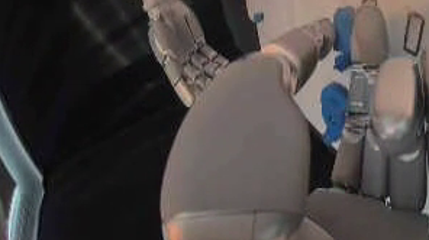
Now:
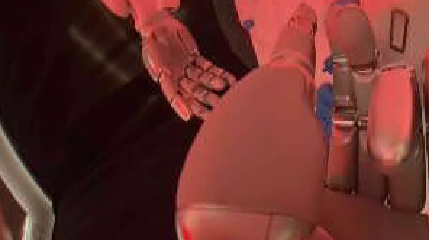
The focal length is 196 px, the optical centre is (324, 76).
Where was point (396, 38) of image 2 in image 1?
[410, 41]
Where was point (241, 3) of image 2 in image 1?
out of view
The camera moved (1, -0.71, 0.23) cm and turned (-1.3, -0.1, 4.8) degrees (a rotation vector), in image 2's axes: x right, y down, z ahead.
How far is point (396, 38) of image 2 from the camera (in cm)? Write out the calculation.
Match in image 1: (410, 41)
Lens distortion: too large to triangulate
Estimated depth ~ 12.3 cm
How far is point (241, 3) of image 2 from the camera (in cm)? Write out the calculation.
Match in image 1: out of view, so can't triangulate
Estimated depth ~ 31.3 cm
